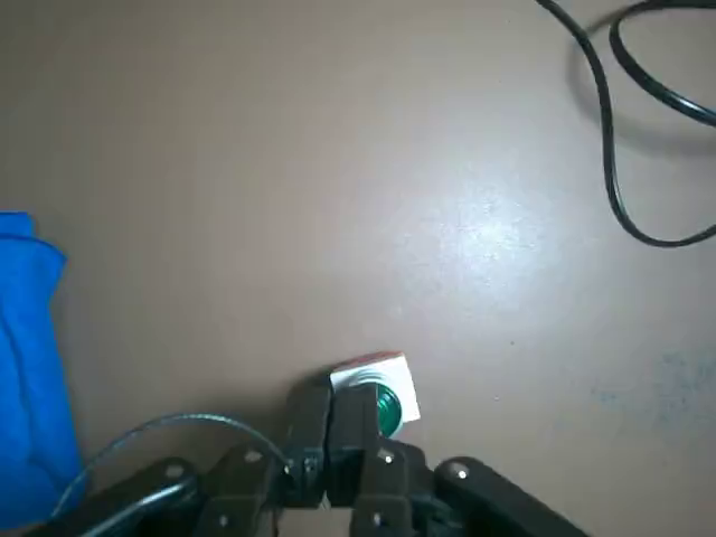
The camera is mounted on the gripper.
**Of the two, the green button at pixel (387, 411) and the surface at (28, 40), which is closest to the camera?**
It looks like the green button at pixel (387, 411) is nearer.

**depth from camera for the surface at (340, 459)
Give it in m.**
Close to 0.109 metres.

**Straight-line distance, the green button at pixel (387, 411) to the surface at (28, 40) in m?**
Looks like 0.292 metres.

